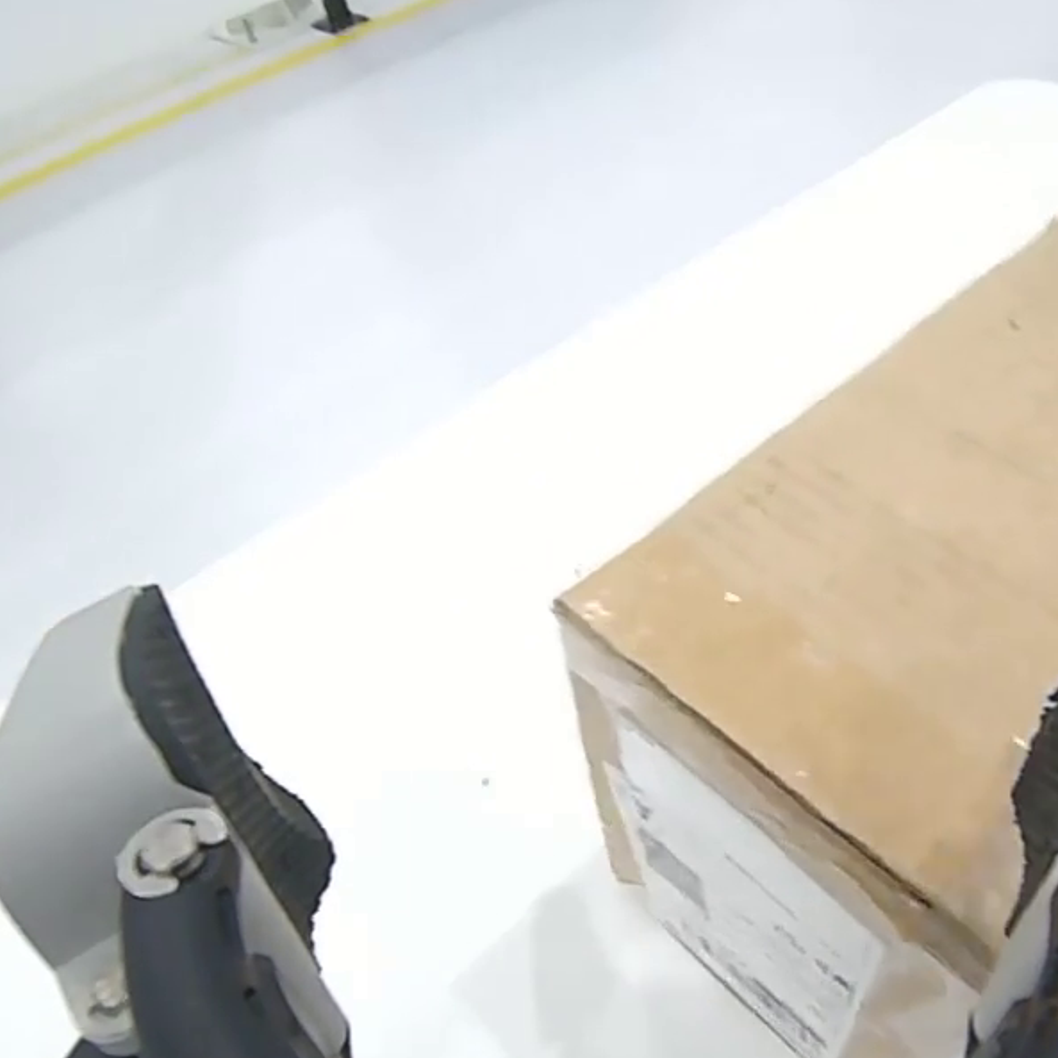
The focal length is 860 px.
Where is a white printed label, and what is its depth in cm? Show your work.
Location: (789, 942)
Endpoints: (612, 783), (858, 1014)
Size in the image = sqrt((858 - 612)^2 + (1014 - 783)^2) = 337 px
Physical size ≈ 8.0 cm
Depth = focal length * physical size / size in the image = 860 * 8.0 / 337 = 20.4 cm
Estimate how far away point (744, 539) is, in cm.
18.7
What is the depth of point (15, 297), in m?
1.783
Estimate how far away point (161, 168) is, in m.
2.079
